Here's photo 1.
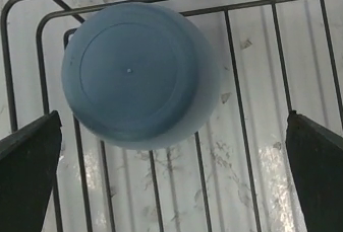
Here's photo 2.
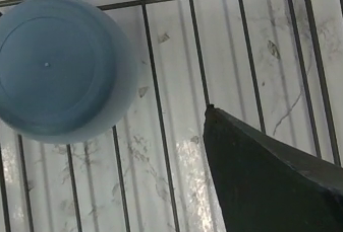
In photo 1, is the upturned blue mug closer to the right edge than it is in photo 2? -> yes
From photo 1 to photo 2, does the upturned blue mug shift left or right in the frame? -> left
